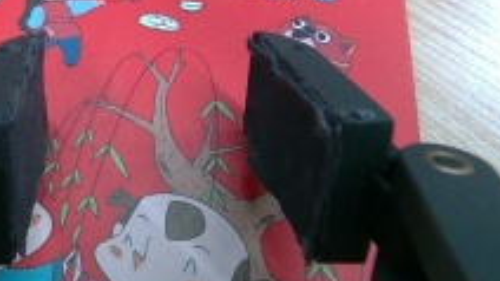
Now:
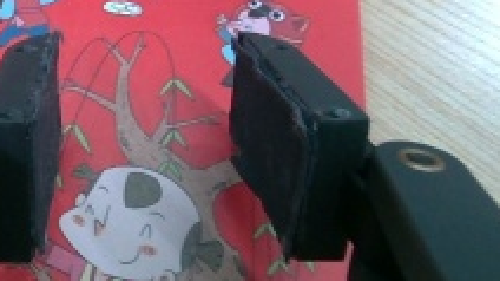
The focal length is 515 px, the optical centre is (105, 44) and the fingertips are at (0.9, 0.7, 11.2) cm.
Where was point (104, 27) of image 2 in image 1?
[141, 42]
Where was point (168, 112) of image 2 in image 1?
[211, 136]
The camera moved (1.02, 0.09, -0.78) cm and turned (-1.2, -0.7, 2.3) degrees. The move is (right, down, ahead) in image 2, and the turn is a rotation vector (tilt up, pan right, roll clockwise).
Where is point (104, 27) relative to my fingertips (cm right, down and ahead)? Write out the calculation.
Match in image 1: (141, 42)
Lens distortion: small
With the camera's turn undone = (141, 42) rotated by (1.2, 0.7, -2.3) degrees = (147, 30)
Parallax in x = 147 - 104 = 43 px
Pixels from centre = 147 - 105 = 42 px
Depth = (focal length × move right - pixels from centre × move ahead) / parallax = (515 × 1.02 - 42 × (-0.78)) / 43 = (525.3 - (-32.76)) / 43 = 558.06 / 43 = 13.0 cm
Right of the camera = (x - centre x) × depth / focal length = (104 - 105) × 13.0 / 515 = 0.0 cm
Down from the camera = (y - centre y) × depth / focal length = (27 - 44) × 13.0 / 515 = -0.4 cm
Offset = (right, down, depth) - fingertips = (0.0, -0.4, 13.0) - (0.9, 0.7, 11.2) = (-0.9, -1.1, 1.8) cm
Between the fingers? no
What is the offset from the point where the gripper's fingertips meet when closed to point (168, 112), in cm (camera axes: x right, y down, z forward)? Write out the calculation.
Match in image 1: (211, 136)
Lens distortion: small
With the camera's turn undone = (211, 136) rotated by (1.2, 0.7, -2.3) degrees = (221, 121)
Parallax in x = 221 - 168 = 53 px
Pixels from centre = 221 - 105 = 116 px
Depth = (focal length × move right - pixels from centre × move ahead) / parallax = (515 × 1.02 - 116 × (-0.78)) / 53 = (525.3 - (-90.48)) / 53 = 615.78 / 53 = 11.6 cm
Right of the camera = (x - centre x) × depth / focal length = (168 - 105) × 11.6 / 515 = 1.4 cm
Down from the camera = (y - centre y) × depth / focal length = (112 - 44) × 11.6 / 515 = 1.5 cm
Offset = (right, down, depth) - fingertips = (1.4, 1.5, 11.6) - (0.9, 0.7, 11.2) = (0.5, 0.8, 0.4) cm
Between the fingers? yes
